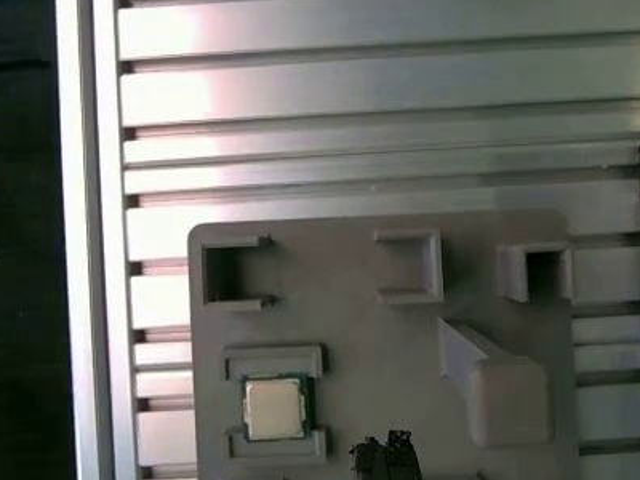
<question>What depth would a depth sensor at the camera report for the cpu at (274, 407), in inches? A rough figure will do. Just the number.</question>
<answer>14</answer>
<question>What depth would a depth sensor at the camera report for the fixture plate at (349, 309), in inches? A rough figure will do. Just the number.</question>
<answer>14</answer>
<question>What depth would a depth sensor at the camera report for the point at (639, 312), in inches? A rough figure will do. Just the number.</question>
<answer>14</answer>
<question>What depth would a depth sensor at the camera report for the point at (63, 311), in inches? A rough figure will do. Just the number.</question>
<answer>50</answer>
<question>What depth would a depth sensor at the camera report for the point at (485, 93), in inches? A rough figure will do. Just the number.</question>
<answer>15</answer>
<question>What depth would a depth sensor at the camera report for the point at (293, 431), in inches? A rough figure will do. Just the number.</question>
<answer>14</answer>
